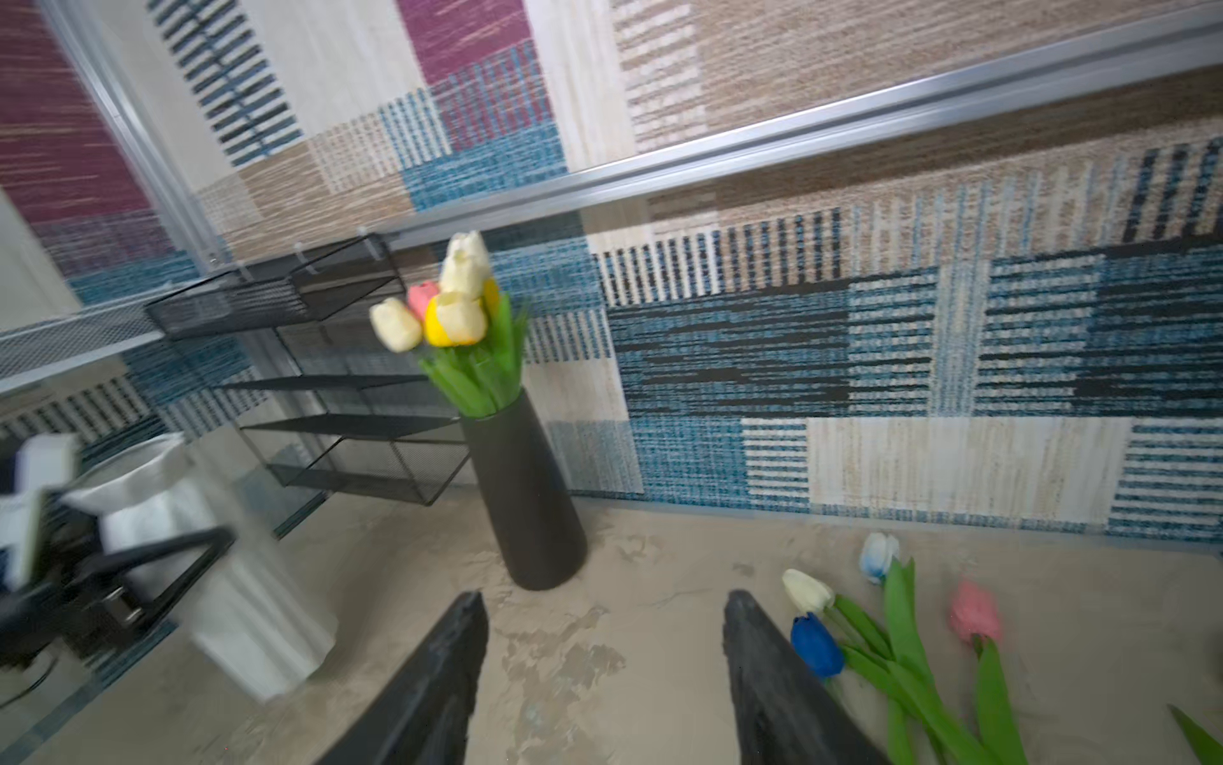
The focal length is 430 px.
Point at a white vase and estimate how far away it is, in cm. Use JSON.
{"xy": [265, 628], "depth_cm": 38.0}
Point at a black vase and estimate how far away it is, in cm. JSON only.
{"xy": [537, 527], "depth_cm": 46.1}
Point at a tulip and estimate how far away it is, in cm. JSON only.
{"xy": [397, 327], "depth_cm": 37.4}
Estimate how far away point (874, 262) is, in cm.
38.8
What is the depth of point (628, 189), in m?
0.38
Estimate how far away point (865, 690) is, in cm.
33.8
